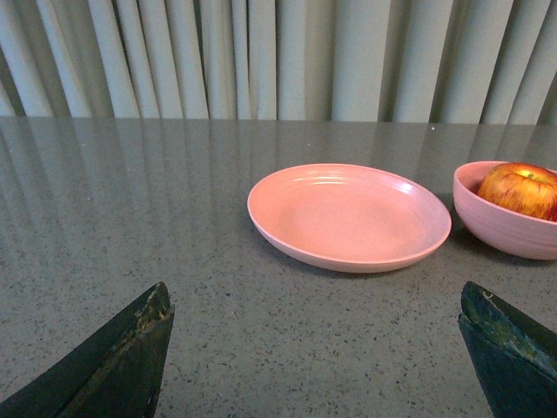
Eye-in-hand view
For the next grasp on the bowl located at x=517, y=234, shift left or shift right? Right.
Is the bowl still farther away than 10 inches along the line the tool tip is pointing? No.
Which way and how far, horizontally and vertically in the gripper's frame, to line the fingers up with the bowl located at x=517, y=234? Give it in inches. Right: 7.3 inches; down: 3.3 inches.
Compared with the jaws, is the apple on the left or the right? Right.
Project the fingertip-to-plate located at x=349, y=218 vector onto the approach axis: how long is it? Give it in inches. 9.1 inches.
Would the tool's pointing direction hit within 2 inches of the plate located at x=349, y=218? No.
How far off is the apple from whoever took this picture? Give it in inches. 12.1 inches.
